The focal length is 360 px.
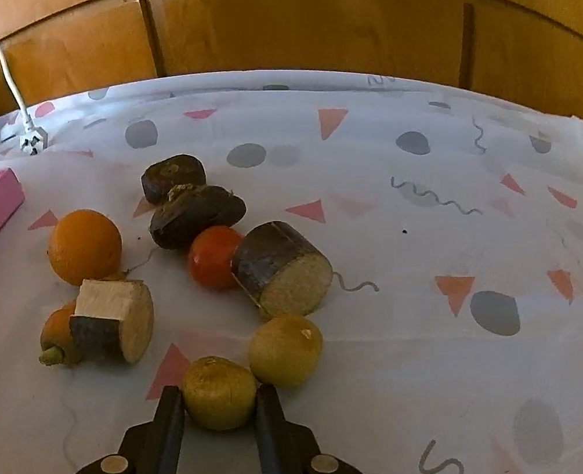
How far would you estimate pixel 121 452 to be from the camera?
0.069m

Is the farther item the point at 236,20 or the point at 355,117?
the point at 236,20

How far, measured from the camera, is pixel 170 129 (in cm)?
28.6

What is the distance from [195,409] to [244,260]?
6.3 cm

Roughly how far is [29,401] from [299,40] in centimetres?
43.2

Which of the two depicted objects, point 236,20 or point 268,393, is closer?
point 268,393

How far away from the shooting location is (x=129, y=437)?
3.00 inches

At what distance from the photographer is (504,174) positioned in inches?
10.48

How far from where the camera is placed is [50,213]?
0.709ft

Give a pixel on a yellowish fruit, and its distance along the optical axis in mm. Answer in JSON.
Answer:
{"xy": [218, 393], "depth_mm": 98}

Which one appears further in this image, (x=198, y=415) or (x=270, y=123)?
(x=270, y=123)

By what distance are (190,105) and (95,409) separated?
0.325 metres

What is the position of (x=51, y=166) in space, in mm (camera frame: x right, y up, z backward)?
(-209, 74, -266)

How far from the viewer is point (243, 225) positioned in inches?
8.05

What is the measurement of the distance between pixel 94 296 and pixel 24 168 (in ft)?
0.805

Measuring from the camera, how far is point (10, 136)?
15.49 inches

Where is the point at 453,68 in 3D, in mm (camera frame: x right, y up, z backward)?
(215, 220, -389)

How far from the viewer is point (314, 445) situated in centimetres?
8.4
